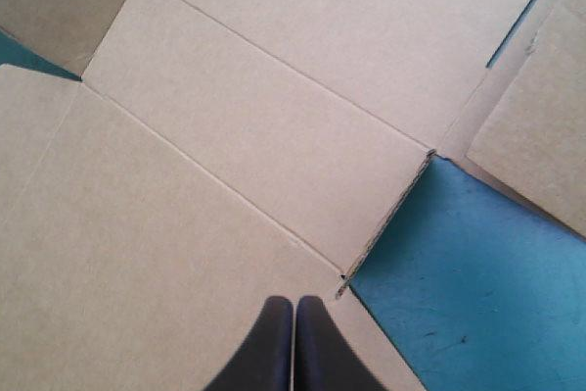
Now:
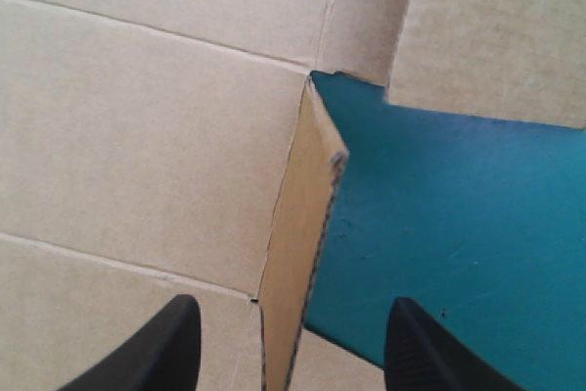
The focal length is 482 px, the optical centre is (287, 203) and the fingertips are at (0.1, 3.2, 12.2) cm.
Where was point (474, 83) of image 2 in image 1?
[516, 170]
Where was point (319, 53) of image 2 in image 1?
[440, 145]
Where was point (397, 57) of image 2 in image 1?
[479, 136]
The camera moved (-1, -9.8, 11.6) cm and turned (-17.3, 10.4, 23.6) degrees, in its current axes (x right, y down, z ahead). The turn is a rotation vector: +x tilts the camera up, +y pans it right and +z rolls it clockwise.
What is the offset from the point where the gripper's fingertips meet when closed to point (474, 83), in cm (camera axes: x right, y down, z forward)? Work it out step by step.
Same point in image 1: (516, 170)
Lens distortion: small
Corrected for the turn = (516, 170) rotated by (17.3, -10.4, -23.6) degrees = (371, -50)
Disparity in y = -50 - 83 = -133 px
Pixels from centre = -50 - 203 = -253 px
Depth = (focal length * move down - pixels from centre * move ahead) / disparity = (482 * (-9.8) - (-253) * 11.6) / (-133) = (-4723.6 - (-2934.8)) / (-133) = -1788.8 / (-133) = 13.4 cm
Right of the camera = (x - centre x) * depth / focal length = (474 - 287) * 13.4 / 482 = 5.2 cm
Down from the camera = (y - centre y) * depth / focal length = (83 - 203) * 13.4 / 482 = -3.3 cm
From the fingertips = (right, down, depth) - fingertips = (5.2, -3.3, 13.4) - (0.1, 3.2, 12.2) = (5.1, -6.5, 1.2) cm
Between the fingers? no
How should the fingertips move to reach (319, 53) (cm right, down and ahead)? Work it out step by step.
Same point in image 1: (440, 145)
Lens distortion: small
Corrected for the turn = (440, 145) rotated by (17.3, -10.4, -23.6) degrees = (291, -49)
Disparity in y = -49 - 53 = -102 px
Pixels from centre = -49 - 203 = -252 px
Depth = (focal length * move down - pixels from centre * move ahead) / disparity = (482 * (-9.8) - (-252) * 11.6) / (-102) = (-4723.6 - (-2923.2)) / (-102) = -1800.4 / (-102) = 17.7 cm
Right of the camera = (x - centre x) * depth / focal length = (319 - 287) * 17.7 / 482 = 1.2 cm
Down from the camera = (y - centre y) * depth / focal length = (53 - 203) * 17.7 / 482 = -5.5 cm
From the fingertips = (right, down, depth) - fingertips = (1.2, -5.5, 17.7) - (0.1, 3.2, 12.2) = (1.1, -8.7, 5.5) cm
Between the fingers? no
